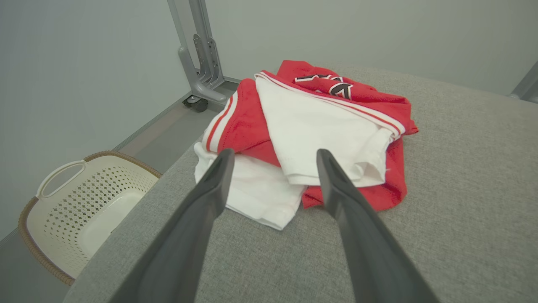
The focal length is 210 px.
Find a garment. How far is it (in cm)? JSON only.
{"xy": [297, 112], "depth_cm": 19.3}
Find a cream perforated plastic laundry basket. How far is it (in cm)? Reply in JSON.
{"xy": [72, 217], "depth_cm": 47.7}
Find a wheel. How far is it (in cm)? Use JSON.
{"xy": [200, 105], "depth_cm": 84.3}
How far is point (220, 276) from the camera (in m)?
0.144
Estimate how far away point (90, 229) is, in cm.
50.6
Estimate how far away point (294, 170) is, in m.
0.159
